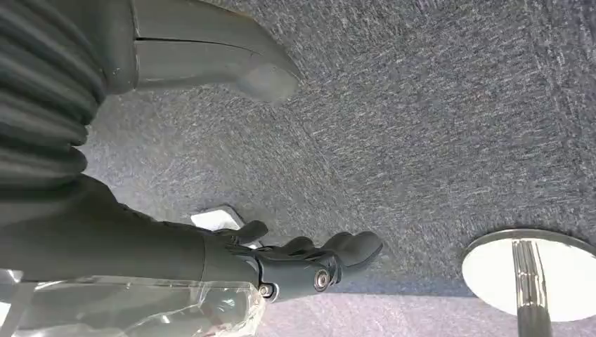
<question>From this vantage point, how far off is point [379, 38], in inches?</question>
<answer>around 23.7 inches</answer>
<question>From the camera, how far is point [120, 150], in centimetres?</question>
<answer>around 129.5 centimetres</answer>
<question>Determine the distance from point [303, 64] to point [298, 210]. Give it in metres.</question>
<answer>around 0.511 metres</answer>
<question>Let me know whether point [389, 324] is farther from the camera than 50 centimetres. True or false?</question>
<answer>true</answer>
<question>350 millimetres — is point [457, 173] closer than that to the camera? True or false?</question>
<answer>false</answer>
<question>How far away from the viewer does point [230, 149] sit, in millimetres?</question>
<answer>around 993 millimetres</answer>
